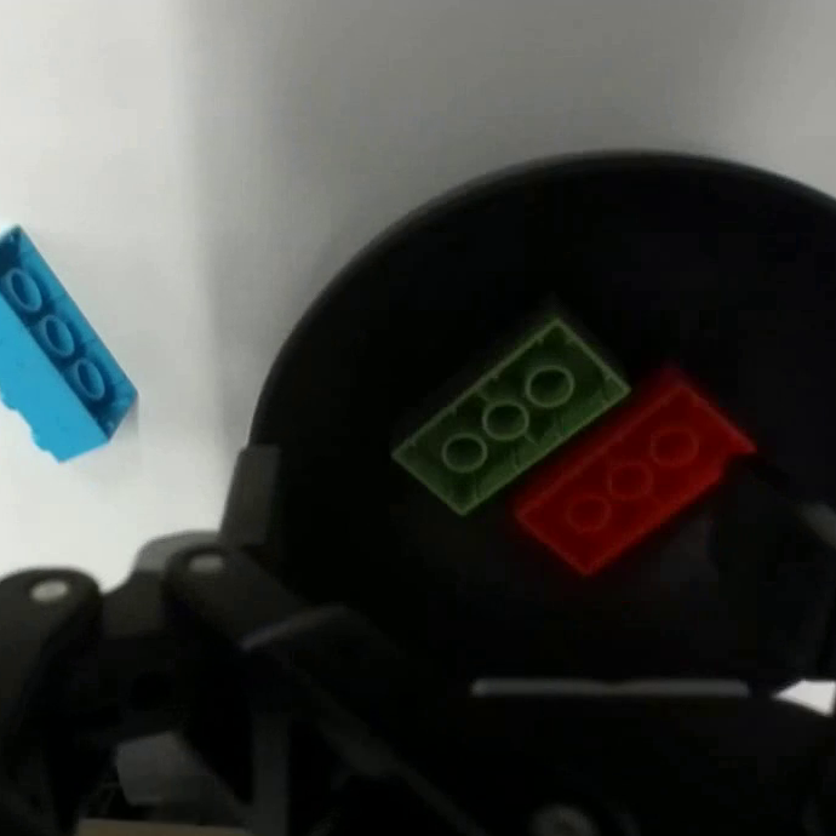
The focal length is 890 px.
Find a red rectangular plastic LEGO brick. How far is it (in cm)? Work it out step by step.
Location: (646, 462)
Endpoints: (546, 544), (712, 405)
Span in the image = sqrt((712 - 546)**2 + (544 - 405)**2) = 217 px
Real span ~ 6.3 cm
Depth = focal length * real span / span in the image = 890 * 6.3 / 217 = 25.8 cm
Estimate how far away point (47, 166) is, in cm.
25.4
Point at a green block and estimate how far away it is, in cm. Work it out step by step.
Location: (549, 389)
Endpoints: (430, 490), (594, 351)
Span in the image = sqrt((594 - 430)**2 + (490 - 351)**2) = 215 px
Real span ~ 6.2 cm
Depth = focal length * real span / span in the image = 890 * 6.2 / 215 = 25.7 cm
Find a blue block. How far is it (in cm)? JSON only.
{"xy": [16, 319], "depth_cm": 24.7}
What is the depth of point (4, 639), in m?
0.099
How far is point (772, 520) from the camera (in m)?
0.142
